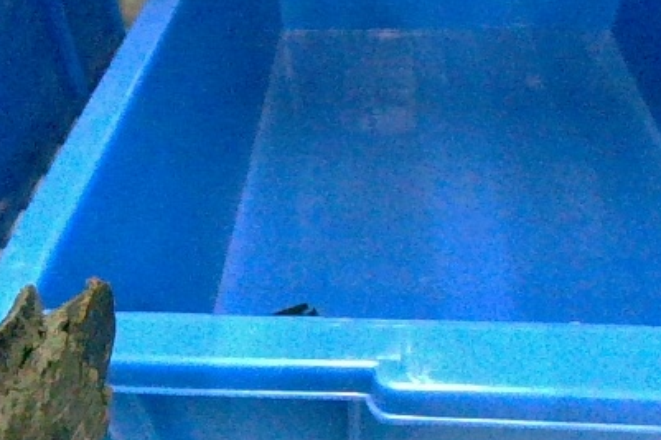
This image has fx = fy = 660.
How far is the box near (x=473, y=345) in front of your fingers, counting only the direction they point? Approximately 4.4 centimetres.
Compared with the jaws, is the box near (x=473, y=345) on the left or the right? Right.
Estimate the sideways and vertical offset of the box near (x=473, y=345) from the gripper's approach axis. Right: 2.5 centimetres, then down: 5.3 centimetres.
